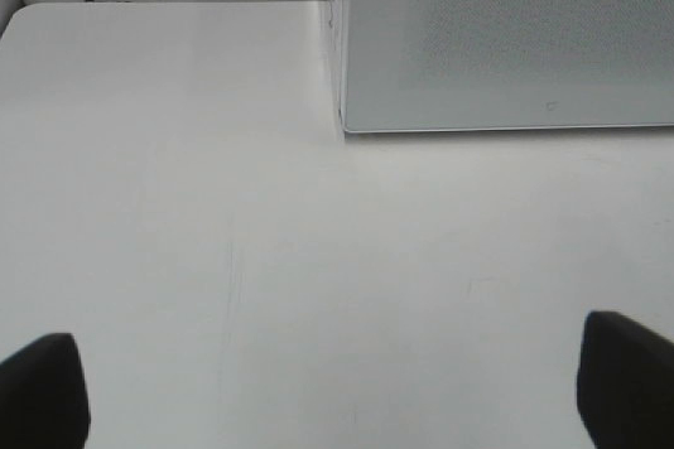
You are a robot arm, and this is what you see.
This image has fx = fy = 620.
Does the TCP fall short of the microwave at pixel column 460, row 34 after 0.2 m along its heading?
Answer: yes
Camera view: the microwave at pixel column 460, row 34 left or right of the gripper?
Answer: right
